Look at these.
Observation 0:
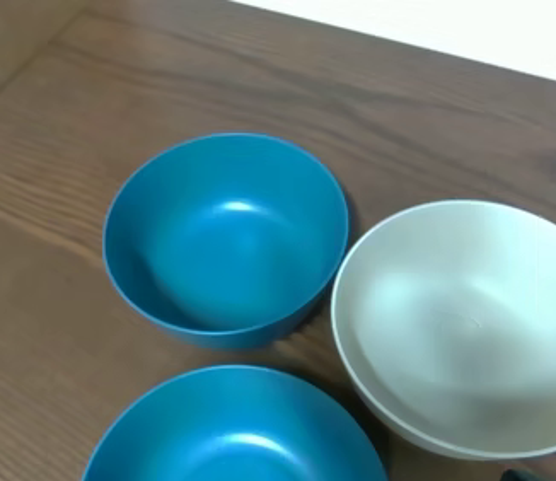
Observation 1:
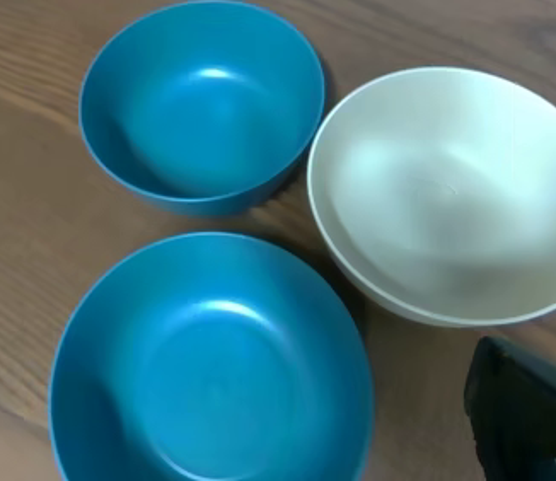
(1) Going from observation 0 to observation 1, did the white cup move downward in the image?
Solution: no
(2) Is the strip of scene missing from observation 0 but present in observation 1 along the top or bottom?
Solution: bottom
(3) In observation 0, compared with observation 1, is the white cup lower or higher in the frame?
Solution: lower
